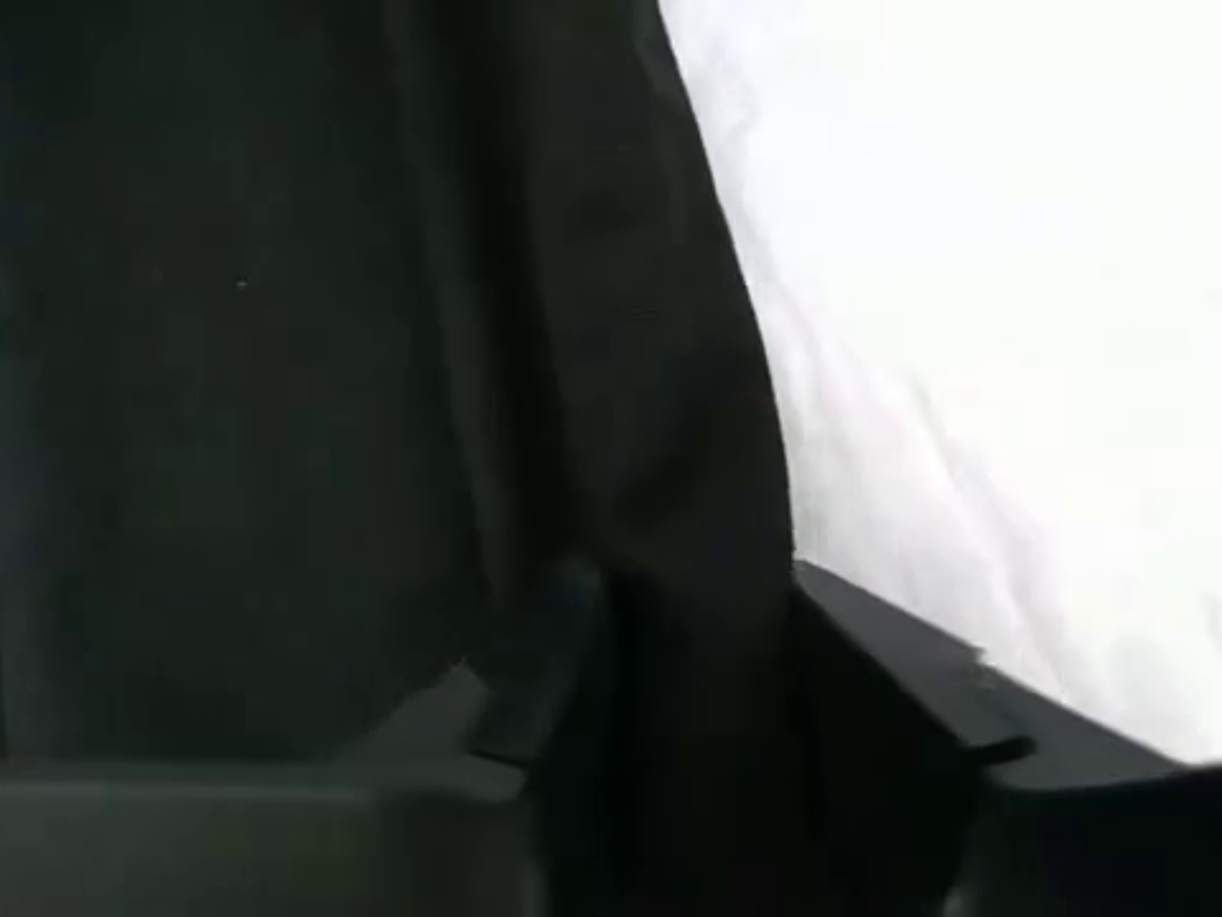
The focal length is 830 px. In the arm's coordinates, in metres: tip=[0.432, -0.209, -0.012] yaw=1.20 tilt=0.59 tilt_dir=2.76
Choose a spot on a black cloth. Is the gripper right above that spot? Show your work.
Black cloth: pixel (283, 345)
Spot straight below the gripper: (696, 610)
Offset right in the picture ≈ -0.061 m
Offset up in the picture ≈ 0.040 m
Picture right, in the arm's axes = (cos(yaw), sin(yaw)) = (cos(1.20), sin(1.20)) = (0.362, 0.932)
Picture up, in the arm's axes = (-sin(yaw), cos(yaw)) = (-0.932, 0.362)
Move = offset right × picture right + offset up × picture up = -0.061 × (0.362, 0.932) + 0.040 × (-0.932, 0.362) = (-0.059, -0.042) m
New position = tip + move = (0.432, -0.209) + (-0.059, -0.042) = (0.373, -0.251) m
Distance to move = √((-0.059)² + (-0.042)²) = 0.072 m
Lined up (within 0.02 m)? 0.072 ≥ 0.02, so no
